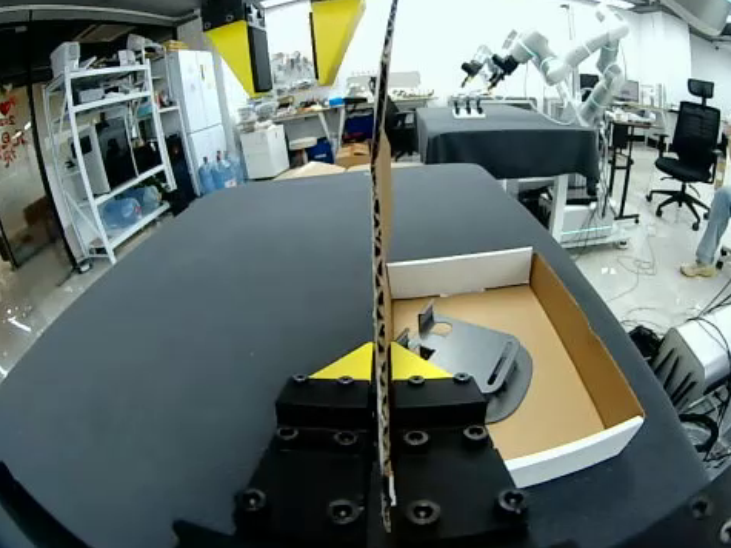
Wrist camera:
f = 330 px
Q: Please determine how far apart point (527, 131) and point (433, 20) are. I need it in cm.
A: Close to 401.2 centimeters.
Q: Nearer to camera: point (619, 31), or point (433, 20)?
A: The closer one is point (619, 31).
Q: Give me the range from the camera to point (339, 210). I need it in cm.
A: Around 51.5 centimeters.
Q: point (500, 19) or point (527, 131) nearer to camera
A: Pretty sure it's point (527, 131).
